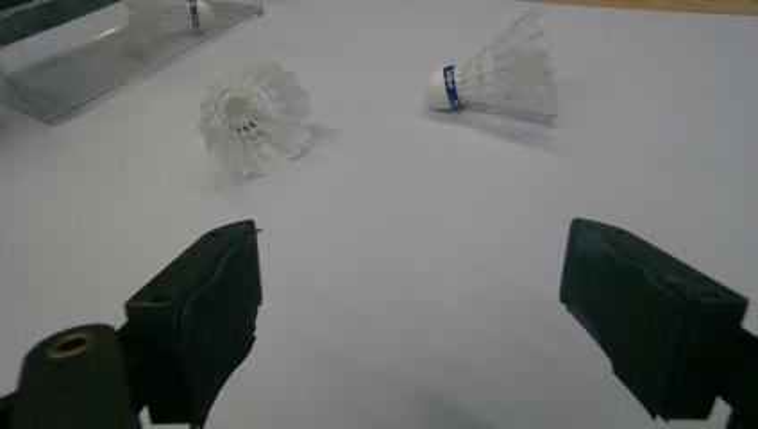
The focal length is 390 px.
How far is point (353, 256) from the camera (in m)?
0.181
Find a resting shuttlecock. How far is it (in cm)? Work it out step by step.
Position in the image: (497, 84)
Endpoints: (427, 79), (549, 61)
Span in the image = sqrt((549 - 427)^2 + (79 - 61)^2) = 123 px
True span: about 7.2 cm
Distance from the camera = focal length * true span / span in the image = 390 * 7.2 / 123 = 22.8 cm
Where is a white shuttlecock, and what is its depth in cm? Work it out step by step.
Position in the image: (254, 108)
Endpoints: (206, 145), (307, 94)
Span in the image = sqrt((307 - 206)^2 + (145 - 94)^2) = 113 px
True span: about 6.4 cm
Distance from the camera = focal length * true span / span in the image = 390 * 6.4 / 113 = 22.1 cm
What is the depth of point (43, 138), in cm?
29.5
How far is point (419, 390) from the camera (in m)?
0.137
